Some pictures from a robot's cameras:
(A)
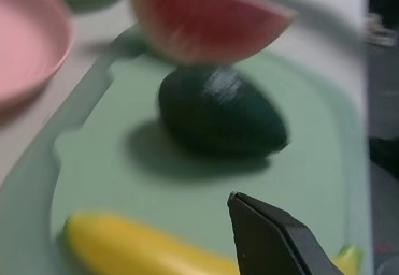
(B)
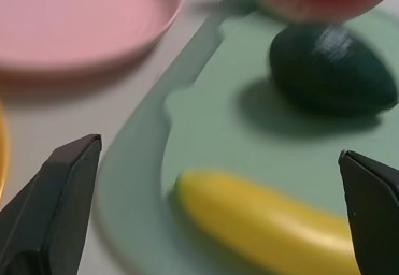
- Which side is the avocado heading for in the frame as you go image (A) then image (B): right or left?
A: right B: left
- A
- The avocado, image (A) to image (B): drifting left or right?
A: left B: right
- B
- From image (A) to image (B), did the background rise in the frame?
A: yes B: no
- A
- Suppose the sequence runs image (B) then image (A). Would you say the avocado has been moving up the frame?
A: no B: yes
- A
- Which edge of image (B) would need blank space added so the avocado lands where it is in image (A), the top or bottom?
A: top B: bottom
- A
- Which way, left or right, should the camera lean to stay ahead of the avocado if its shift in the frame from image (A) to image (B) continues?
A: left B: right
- B
